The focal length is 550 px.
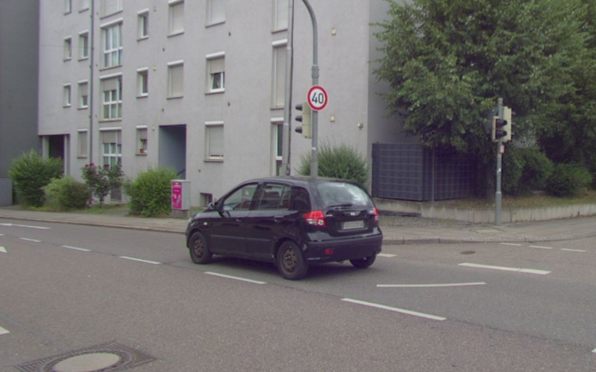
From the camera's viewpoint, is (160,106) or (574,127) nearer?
(574,127)

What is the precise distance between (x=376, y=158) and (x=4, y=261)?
32.2 feet

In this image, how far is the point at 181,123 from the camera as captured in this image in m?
25.3

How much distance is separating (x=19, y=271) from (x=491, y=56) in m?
11.2

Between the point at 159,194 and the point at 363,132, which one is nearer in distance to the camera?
the point at 363,132

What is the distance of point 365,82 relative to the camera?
1686cm

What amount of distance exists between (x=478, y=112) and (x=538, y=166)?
5.33 metres

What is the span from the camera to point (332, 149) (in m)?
18.1

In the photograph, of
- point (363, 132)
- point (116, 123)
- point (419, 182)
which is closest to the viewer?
point (419, 182)

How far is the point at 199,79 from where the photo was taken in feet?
79.4

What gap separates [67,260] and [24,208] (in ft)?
80.1

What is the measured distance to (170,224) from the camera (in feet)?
61.7

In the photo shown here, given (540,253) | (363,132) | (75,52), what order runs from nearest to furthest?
(540,253) < (363,132) < (75,52)

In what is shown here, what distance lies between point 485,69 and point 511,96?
1.08 meters

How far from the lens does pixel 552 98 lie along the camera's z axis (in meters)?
14.8

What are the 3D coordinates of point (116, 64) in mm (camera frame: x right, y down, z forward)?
(-9347, -6255, 30619)

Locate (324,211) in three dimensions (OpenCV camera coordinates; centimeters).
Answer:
(43, 38, 872)

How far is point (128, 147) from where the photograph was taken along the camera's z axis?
2930 cm

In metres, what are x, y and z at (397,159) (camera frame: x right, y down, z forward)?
(2.98, -0.75, 16.29)

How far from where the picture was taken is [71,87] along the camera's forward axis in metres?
34.8

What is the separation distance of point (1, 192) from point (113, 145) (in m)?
10.7

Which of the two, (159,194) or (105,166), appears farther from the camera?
(105,166)

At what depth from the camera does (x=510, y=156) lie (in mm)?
15585
